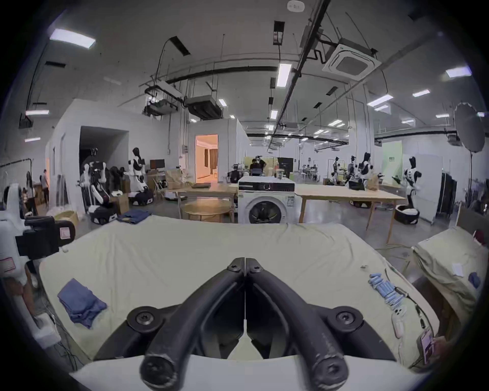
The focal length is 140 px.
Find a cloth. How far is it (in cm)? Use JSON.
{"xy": [133, 216], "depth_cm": 99.1}
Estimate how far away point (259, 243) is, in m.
0.793
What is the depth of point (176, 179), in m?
1.614
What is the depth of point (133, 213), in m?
1.041
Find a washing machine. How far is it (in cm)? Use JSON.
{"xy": [265, 198], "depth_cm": 143.9}
